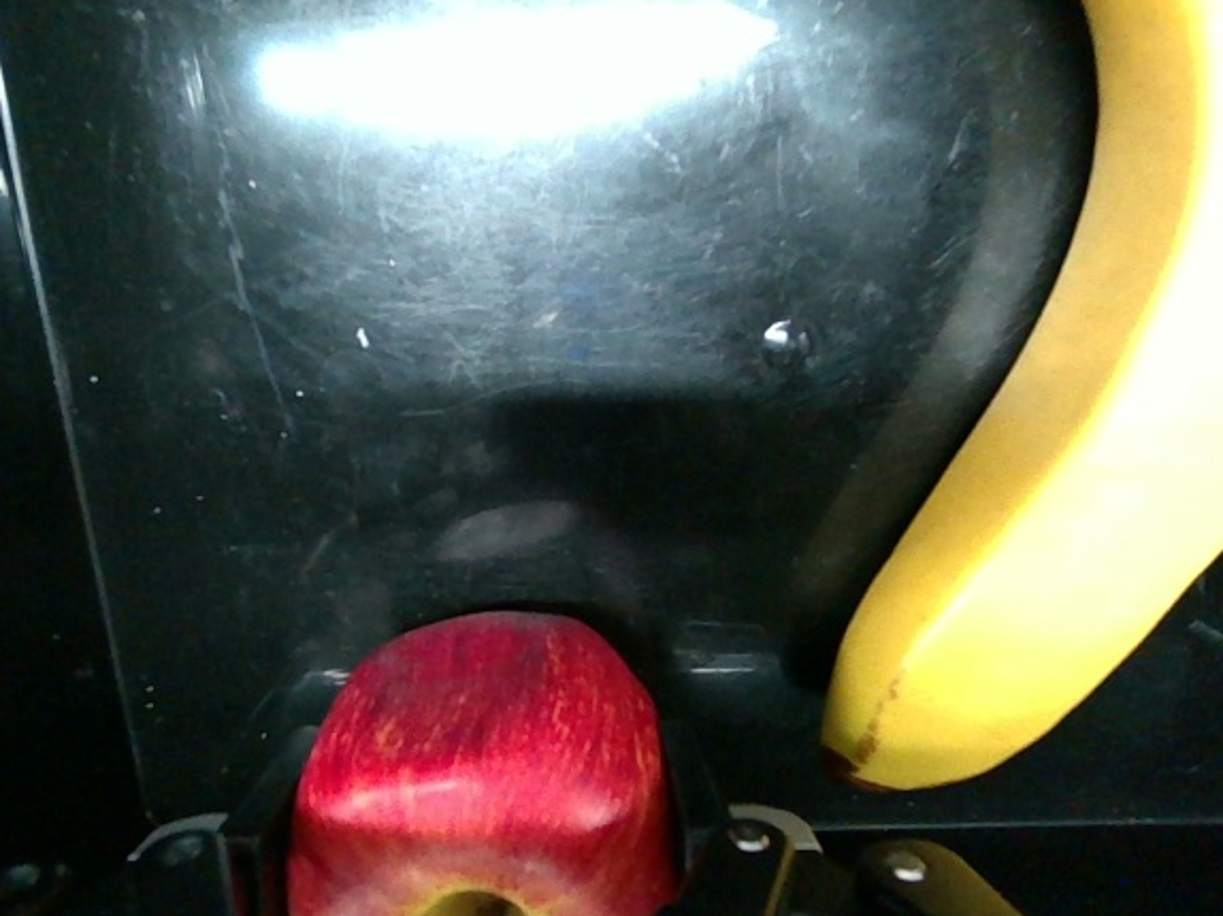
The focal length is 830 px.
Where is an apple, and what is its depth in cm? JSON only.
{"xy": [482, 802], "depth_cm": 11.7}
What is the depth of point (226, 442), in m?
0.170
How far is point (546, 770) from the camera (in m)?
0.121
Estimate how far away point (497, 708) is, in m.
0.130
